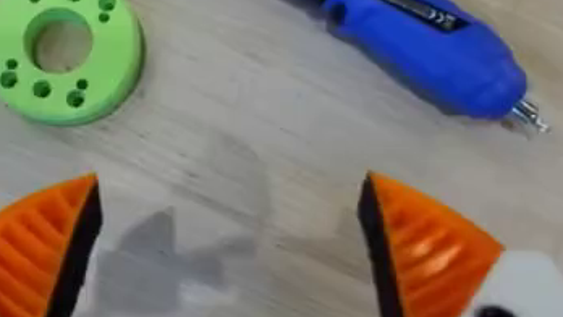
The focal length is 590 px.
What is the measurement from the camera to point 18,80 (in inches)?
12.16

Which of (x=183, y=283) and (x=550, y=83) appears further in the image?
(x=550, y=83)

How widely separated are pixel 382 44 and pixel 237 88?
0.084 metres

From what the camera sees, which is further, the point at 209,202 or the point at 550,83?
the point at 550,83

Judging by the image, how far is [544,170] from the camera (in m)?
0.364

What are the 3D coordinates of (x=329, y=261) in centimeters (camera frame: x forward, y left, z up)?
(33.8, -2.6, -5.8)

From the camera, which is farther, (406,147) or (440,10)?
(406,147)

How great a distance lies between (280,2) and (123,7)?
0.094 metres

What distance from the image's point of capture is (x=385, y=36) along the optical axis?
0.326 metres

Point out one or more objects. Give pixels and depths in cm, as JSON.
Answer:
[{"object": "blue screwdriver", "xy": [364, 0], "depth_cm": 32.3}]

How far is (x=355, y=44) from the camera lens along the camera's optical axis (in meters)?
0.359

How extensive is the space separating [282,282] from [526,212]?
0.480 feet

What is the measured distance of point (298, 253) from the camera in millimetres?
336

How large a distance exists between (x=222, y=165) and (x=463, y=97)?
13.4cm

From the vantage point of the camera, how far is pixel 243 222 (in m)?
0.335

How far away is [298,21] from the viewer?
0.357 metres

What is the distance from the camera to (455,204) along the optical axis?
0.353 meters

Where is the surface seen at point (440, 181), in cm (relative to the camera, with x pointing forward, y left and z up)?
(35.4, -9.0, -1.4)
